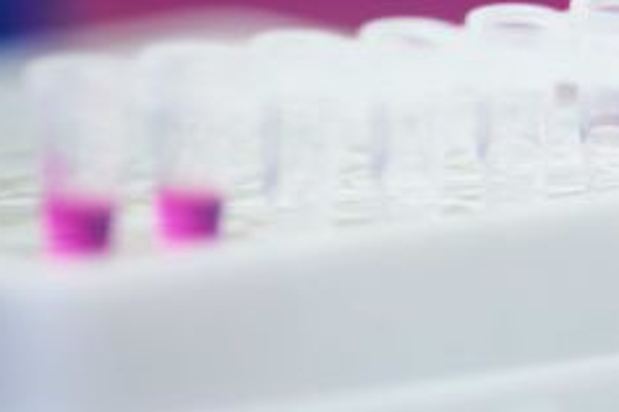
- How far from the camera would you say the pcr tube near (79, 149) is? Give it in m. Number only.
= 0.329
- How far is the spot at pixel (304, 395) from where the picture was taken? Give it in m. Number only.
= 0.334
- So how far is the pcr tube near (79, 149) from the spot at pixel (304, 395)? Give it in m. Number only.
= 0.026
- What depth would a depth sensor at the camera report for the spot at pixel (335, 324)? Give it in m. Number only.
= 0.335
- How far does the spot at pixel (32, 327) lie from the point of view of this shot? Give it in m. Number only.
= 0.324
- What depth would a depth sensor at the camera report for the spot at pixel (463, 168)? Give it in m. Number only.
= 0.365
